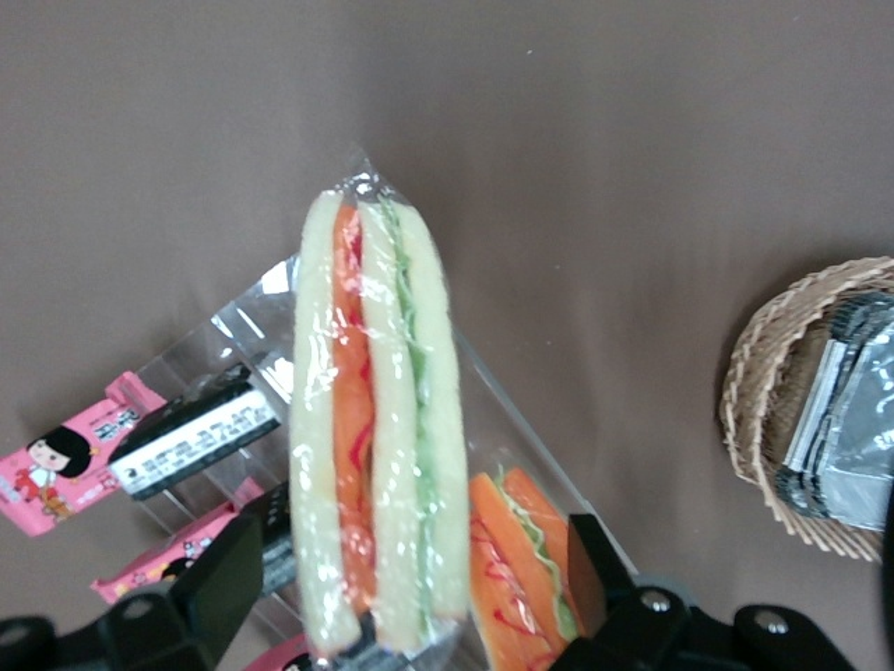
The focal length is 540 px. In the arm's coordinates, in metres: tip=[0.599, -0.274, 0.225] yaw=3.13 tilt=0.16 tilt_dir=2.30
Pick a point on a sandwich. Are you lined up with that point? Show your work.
Sandwich: pixel (375, 435)
Going straight down, the gripper lands at: (419, 521)
Gap right in the image ≈ -0.011 m
Gap up in the image ≈ 0.024 m
Image right, in the arm's axes = (cos(yaw), sin(yaw)) = (cos(3.13), sin(3.13)) = (-1.000, 0.012)
Image up, in the arm's axes = (-sin(yaw), cos(yaw)) = (-0.012, -1.000)
Move = gap right × image right + gap up × image up = -0.011 × (-1.000, 0.012) + 0.024 × (-0.012, -1.000) = (0.011, -0.024) m
Target = tip + move = (0.599, -0.274) + (0.011, -0.024) = (0.610, -0.298) m
Length of the move = √(0.011² + (-0.024)²) = 0.026 m
Lined up (within 0.02 m)? 0.026 ≥ 0.02, so no
